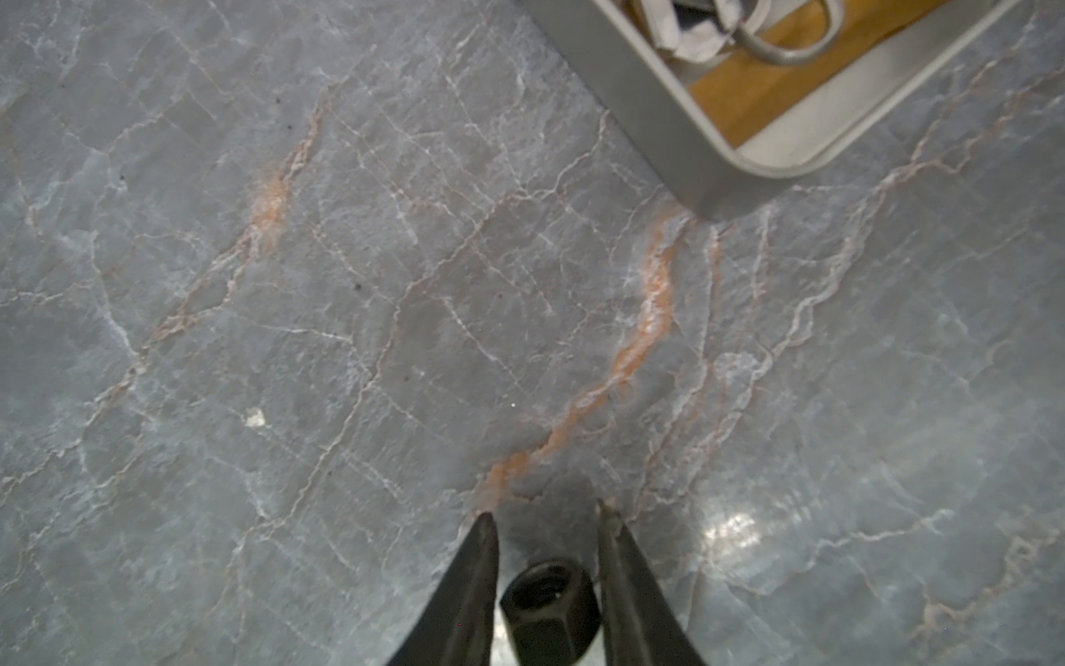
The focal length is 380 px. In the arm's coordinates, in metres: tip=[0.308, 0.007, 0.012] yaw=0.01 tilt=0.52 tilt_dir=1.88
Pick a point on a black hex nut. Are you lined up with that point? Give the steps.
Black hex nut: at (550, 609)
Spot straight below the gripper: (545, 524)
Gap right in the image: about 0.004 m
Gap up in the image: about -0.010 m
Image right, in the arm's axes = (cos(yaw), sin(yaw)) = (cos(0.01), sin(0.01)) = (1.000, 0.010)
Image up, in the arm's axes = (-sin(yaw), cos(yaw)) = (-0.010, 1.000)
Move = gap right * image right + gap up * image up = 0.004 * (1.000, 0.010) + (-0.010) * (-0.010, 1.000) = (0.004, -0.010) m
New position = tip + move = (0.308, 0.007) + (0.004, -0.010) = (0.312, -0.003) m
Length of the move = sqrt(0.004^2 + (-0.010)^2) = 0.011 m
Lined up (within 0.02 m)? 0.011 < 0.02, so yes
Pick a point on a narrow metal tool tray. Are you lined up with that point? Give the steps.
Narrow metal tool tray: at (664, 115)
Spot straight below the gripper: (545, 524)
Gap right in the image: about 0.027 m
Gap up in the image: about 0.088 m
Image right, in the arm's axes = (cos(yaw), sin(yaw)) = (cos(0.01), sin(0.01)) = (1.000, 0.010)
Image up, in the arm's axes = (-sin(yaw), cos(yaw)) = (-0.010, 1.000)
Move = gap right * image right + gap up * image up = 0.027 * (1.000, 0.010) + 0.088 * (-0.010, 1.000) = (0.026, 0.088) m
New position = tip + move = (0.308, 0.007) + (0.026, 0.088) = (0.334, 0.095) m
Length of the move = sqrt(0.026^2 + 0.088^2) = 0.092 m
Lined up (within 0.02 m)? 0.092 >= 0.02, so no
